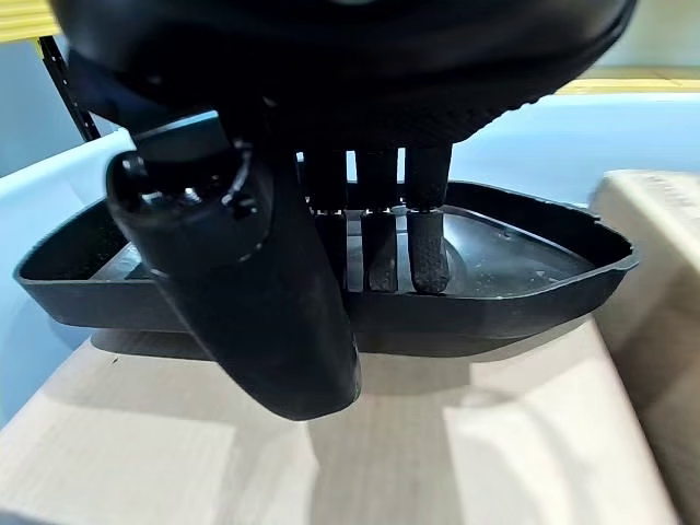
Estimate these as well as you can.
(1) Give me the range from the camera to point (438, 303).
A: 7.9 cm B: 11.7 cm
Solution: B: 11.7 cm
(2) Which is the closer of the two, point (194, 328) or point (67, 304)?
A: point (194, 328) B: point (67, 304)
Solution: A: point (194, 328)
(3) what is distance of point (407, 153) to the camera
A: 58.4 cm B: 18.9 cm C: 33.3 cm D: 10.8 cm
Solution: D: 10.8 cm
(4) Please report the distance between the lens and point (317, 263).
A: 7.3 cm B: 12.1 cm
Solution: A: 7.3 cm
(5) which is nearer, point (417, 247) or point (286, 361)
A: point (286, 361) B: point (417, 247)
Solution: A: point (286, 361)
